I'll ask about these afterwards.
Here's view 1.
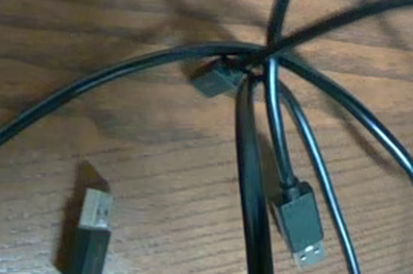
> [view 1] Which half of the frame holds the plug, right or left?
Right
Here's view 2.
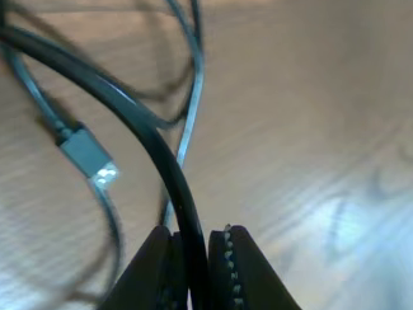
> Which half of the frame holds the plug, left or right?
Left
